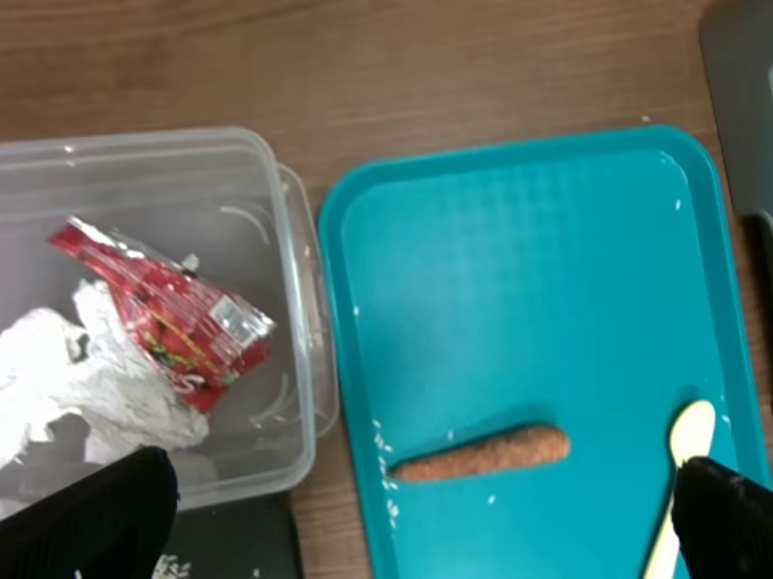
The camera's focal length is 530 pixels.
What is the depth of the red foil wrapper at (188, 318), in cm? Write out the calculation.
Real size ~ 11.4 cm
Edge pixels: (107, 232), (241, 374)
Apparent size = sqrt((241 - 107)**2 + (374 - 232)**2) = 195 px
Depth = focal length * real size / apparent size = 530 * 11.4 / 195 = 31.0 cm
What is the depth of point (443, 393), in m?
0.38
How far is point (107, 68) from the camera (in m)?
0.35
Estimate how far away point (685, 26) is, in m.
0.42
